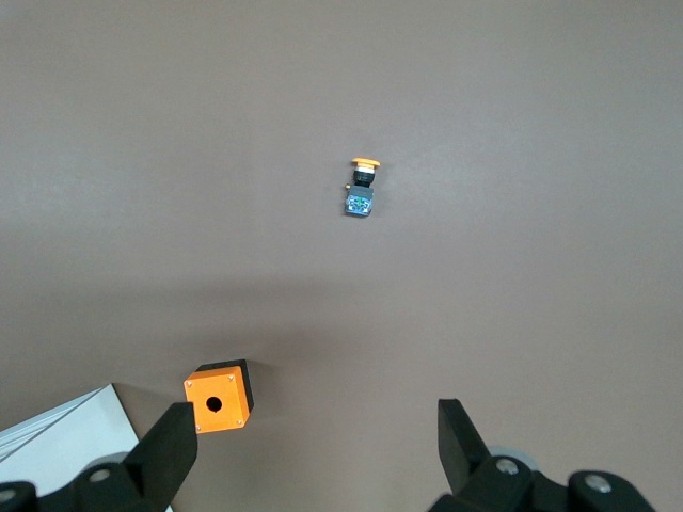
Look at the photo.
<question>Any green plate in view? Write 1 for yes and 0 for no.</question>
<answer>0</answer>
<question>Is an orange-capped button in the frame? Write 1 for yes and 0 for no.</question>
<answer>1</answer>
